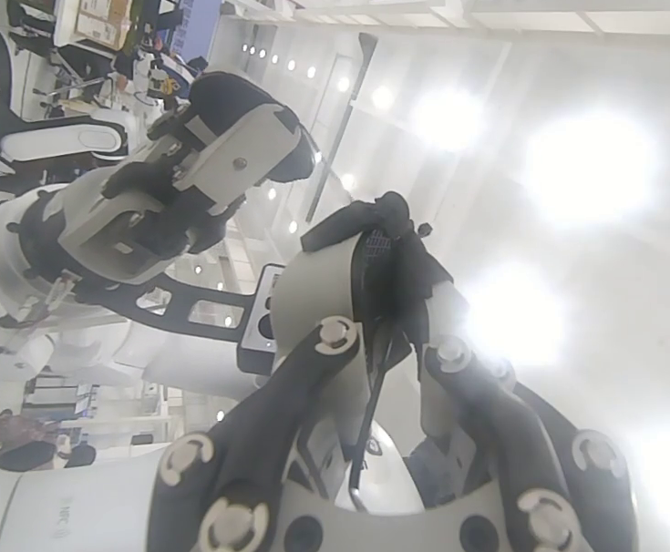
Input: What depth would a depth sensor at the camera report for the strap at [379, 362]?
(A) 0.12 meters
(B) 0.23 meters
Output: (A) 0.12 meters
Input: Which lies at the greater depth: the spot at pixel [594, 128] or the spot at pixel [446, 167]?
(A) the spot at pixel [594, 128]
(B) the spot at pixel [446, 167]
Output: (B) the spot at pixel [446, 167]
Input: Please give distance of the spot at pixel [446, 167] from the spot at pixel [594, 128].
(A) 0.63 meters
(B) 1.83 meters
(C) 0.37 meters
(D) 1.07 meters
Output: (B) 1.83 meters
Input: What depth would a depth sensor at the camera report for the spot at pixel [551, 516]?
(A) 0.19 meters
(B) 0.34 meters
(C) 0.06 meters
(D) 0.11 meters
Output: (C) 0.06 meters
